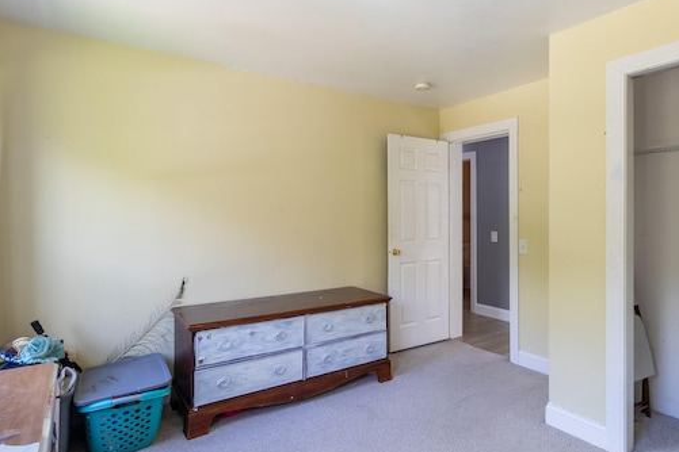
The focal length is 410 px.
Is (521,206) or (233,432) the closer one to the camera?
(233,432)

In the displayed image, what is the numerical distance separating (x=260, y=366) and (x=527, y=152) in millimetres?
2674

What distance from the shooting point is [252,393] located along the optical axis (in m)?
2.61

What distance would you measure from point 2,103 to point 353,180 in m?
2.38

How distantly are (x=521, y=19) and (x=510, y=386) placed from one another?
2.49 m

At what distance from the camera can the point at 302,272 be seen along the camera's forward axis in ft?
11.3

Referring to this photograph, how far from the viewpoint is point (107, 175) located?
2.69 m

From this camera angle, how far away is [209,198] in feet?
9.88

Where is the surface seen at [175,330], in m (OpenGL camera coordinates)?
(-1.11, -0.72, -2.87)

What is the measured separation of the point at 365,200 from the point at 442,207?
0.84 metres

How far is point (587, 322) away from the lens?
7.30 ft

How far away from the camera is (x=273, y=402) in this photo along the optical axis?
2.65 metres

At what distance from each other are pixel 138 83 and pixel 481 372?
3288 mm

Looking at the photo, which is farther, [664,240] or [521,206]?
[521,206]

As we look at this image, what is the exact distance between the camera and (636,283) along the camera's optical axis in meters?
2.67

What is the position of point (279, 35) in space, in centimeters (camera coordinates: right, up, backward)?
(-35, 115, -252)

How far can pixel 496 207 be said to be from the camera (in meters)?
5.12

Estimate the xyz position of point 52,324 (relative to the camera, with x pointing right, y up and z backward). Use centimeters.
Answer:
(-170, -59, -256)

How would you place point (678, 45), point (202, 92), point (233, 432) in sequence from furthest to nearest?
point (202, 92) > point (233, 432) > point (678, 45)

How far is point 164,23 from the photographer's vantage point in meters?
2.42

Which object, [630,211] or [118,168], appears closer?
[630,211]

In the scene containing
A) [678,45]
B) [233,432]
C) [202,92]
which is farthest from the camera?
[202,92]

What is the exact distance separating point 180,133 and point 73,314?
133cm
